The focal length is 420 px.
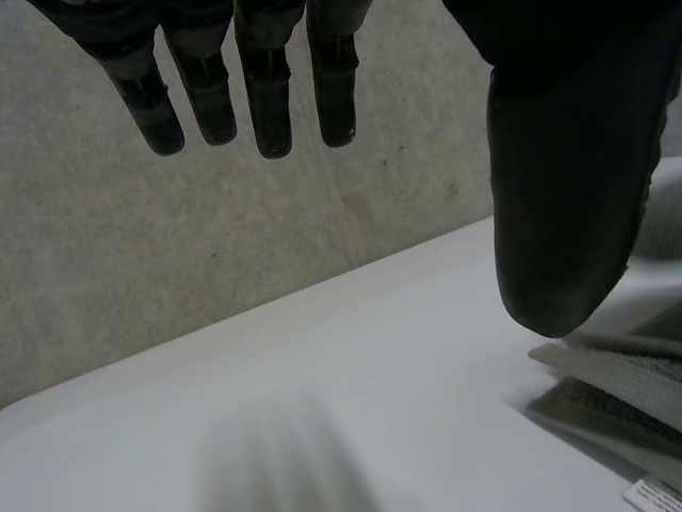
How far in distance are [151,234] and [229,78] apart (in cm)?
25.3

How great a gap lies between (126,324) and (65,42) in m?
0.385

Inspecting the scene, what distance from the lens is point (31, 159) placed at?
54.0 centimetres

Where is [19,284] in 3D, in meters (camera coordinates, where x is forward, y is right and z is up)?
(0.553, -0.430, -0.033)

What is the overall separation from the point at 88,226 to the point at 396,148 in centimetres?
48.7

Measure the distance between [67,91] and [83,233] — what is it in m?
0.186

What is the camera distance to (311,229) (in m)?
0.681

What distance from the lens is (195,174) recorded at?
1.998 ft

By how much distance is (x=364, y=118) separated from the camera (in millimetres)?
689

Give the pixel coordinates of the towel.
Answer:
(629,389)

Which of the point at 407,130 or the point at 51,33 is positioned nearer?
the point at 51,33

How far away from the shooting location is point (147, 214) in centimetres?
59.4

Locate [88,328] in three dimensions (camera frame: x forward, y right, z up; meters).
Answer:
(0.587, -0.358, -0.097)

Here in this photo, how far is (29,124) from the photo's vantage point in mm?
534

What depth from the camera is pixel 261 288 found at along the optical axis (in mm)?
663

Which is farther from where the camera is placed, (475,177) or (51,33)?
(475,177)

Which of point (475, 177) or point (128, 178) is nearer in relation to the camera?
point (128, 178)

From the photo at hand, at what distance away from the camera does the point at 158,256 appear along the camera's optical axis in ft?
1.986
